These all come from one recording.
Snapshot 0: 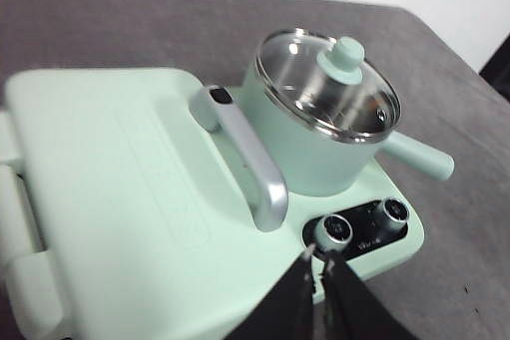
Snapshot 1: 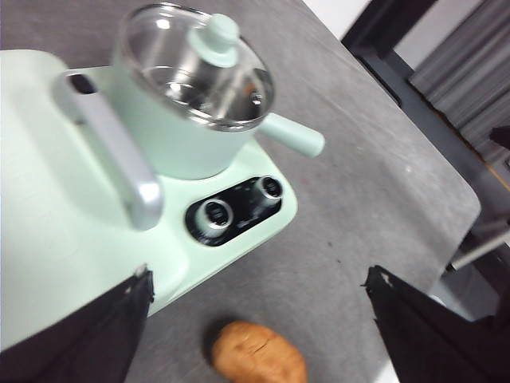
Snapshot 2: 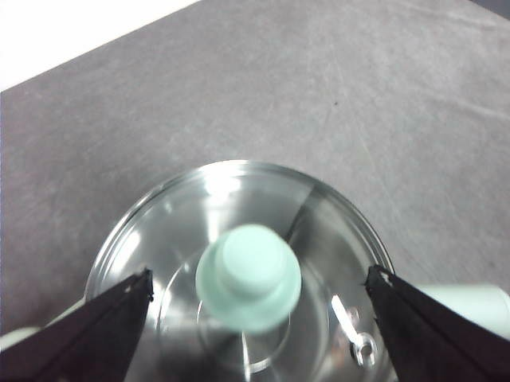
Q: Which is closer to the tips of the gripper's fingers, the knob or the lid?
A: The knob.
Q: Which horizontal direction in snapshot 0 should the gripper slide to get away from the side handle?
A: Right.
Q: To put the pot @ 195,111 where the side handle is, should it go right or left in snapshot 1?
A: Left.
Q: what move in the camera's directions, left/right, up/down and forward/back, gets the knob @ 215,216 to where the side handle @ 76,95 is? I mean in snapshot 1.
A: Left by 9.7 centimeters, then up by 9.7 centimeters, then back by 6.7 centimeters.
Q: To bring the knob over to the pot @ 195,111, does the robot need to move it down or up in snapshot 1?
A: Up.
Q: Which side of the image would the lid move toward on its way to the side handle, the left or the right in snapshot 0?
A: Left.
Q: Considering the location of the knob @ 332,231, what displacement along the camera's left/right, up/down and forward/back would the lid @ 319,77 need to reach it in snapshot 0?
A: Right by 1.3 centimeters, then down by 14.6 centimeters, then back by 3.9 centimeters.
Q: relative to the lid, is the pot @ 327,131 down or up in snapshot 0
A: Down.
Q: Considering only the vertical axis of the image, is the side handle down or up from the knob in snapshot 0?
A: Up.
